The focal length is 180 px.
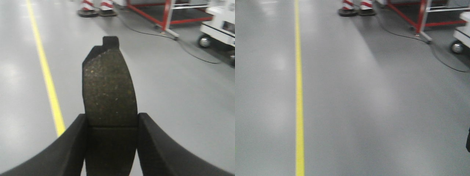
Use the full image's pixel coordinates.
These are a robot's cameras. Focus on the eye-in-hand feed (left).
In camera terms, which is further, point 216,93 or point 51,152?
point 216,93

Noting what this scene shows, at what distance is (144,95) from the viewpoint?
5.486 ft

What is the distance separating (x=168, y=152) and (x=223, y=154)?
4.642 ft

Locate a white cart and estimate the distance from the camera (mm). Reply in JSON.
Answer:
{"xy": [220, 22], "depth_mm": 2209}

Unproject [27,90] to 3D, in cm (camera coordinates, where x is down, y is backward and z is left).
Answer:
(9.2, -163.8, 77.5)

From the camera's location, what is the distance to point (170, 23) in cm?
303.6

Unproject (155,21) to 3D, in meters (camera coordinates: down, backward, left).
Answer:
(-1.012, -3.074, -0.715)

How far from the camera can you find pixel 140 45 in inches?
100.64

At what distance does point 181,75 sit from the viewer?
1985 mm

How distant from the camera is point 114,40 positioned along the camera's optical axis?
0.442ft

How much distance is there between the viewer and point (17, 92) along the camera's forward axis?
161.8cm

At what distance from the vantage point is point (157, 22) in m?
3.032

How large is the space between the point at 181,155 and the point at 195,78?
2032 mm

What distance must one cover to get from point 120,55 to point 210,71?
2218 mm

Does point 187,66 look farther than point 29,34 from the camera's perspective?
No

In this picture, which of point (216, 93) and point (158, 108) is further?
point (216, 93)

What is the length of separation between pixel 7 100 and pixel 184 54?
2060mm

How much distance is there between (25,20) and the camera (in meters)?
3.142
